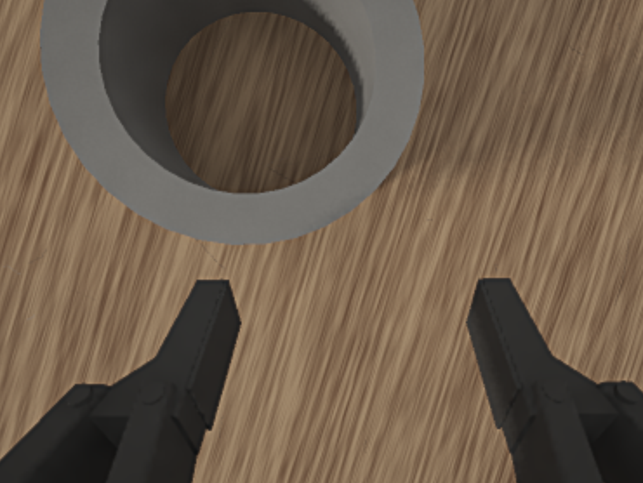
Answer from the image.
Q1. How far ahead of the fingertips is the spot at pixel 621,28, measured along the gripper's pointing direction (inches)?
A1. Looks like 4.5in.

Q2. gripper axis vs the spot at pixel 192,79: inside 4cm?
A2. No.

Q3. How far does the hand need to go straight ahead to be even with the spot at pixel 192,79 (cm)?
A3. Around 8.2cm to go.

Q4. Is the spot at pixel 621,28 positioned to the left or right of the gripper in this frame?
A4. It's right for the spot at pixel 621,28.

